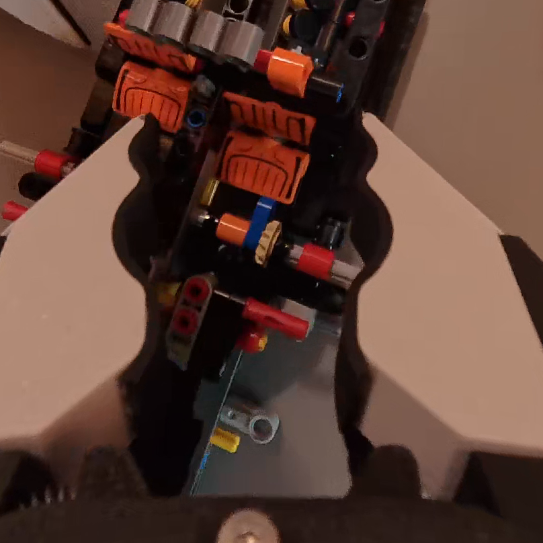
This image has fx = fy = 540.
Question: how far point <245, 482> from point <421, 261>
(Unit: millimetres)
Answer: 108 millimetres.

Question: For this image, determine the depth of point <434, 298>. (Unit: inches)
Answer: 3.3 inches.

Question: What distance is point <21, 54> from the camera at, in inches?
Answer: 7.0 inches.

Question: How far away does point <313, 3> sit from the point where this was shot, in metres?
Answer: 0.129 metres.

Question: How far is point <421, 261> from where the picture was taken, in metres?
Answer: 0.088 metres.

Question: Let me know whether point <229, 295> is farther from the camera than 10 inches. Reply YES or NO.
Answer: NO.

